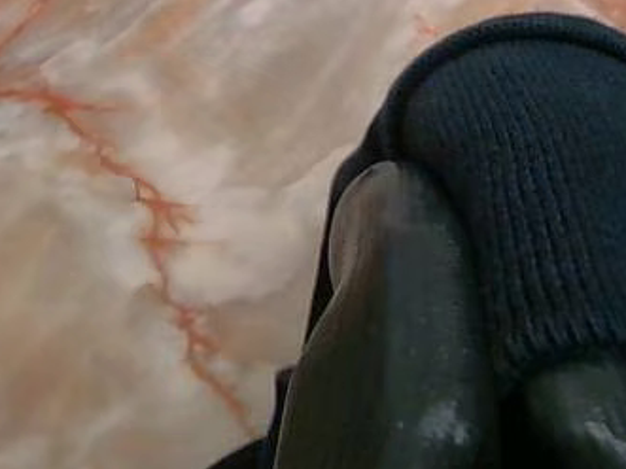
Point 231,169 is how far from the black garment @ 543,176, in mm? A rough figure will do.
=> 246
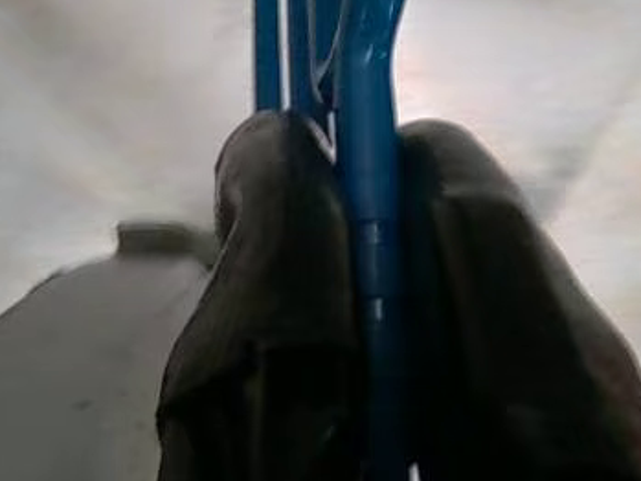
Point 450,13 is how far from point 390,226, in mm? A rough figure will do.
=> 587
